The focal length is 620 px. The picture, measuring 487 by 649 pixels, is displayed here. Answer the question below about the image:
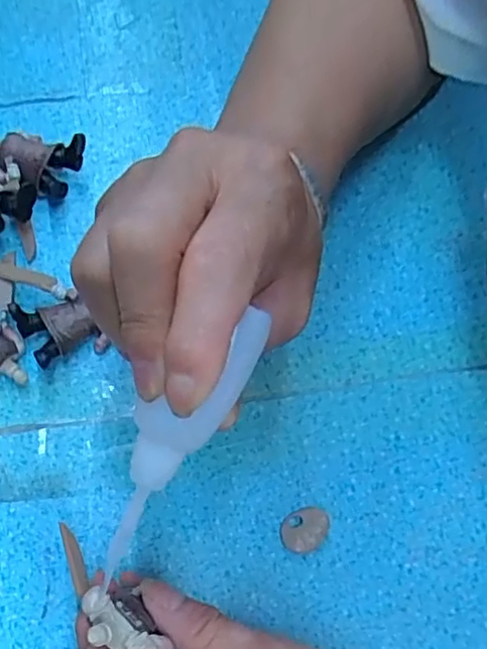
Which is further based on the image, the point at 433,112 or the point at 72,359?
the point at 433,112

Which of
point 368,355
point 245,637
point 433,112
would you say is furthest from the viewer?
point 433,112

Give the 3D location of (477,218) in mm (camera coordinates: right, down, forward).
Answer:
(124, -53, 386)

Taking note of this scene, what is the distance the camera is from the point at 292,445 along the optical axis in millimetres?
311

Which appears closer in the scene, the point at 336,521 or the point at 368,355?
the point at 336,521

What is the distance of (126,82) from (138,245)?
0.902 feet

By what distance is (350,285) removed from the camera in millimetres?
358

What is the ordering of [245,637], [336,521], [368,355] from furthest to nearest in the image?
1. [368,355]
2. [336,521]
3. [245,637]

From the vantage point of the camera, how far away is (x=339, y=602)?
11.00 inches

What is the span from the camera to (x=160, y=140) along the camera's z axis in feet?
1.28

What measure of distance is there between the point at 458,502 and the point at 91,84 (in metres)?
0.32

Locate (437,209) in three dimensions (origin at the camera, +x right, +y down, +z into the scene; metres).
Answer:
(0.104, -0.059, 0.388)

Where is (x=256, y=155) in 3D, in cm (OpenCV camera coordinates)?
(0.2, -4.7, 19.4)

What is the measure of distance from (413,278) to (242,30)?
0.20 metres

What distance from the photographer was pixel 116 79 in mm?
408

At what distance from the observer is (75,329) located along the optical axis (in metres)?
0.31

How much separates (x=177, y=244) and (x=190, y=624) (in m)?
0.14

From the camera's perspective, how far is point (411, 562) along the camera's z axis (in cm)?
29.2

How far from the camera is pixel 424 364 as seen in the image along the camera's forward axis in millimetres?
342

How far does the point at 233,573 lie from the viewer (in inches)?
10.94

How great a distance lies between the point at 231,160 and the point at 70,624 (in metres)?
0.21

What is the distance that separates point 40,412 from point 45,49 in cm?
24.2

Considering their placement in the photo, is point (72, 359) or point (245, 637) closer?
point (245, 637)
